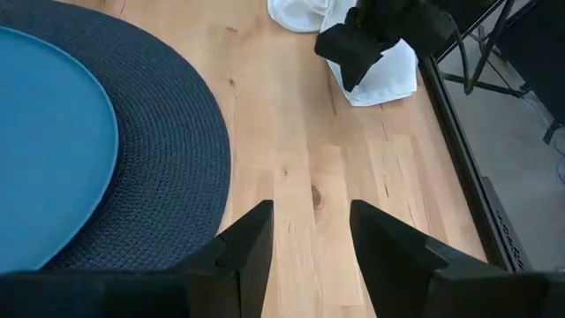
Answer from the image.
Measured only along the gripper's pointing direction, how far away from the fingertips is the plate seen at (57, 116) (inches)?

6.5

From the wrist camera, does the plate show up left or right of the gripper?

left

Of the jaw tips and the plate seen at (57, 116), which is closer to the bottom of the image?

the jaw tips

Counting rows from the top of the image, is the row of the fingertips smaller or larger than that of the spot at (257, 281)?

smaller

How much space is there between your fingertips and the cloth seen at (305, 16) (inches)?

16.3

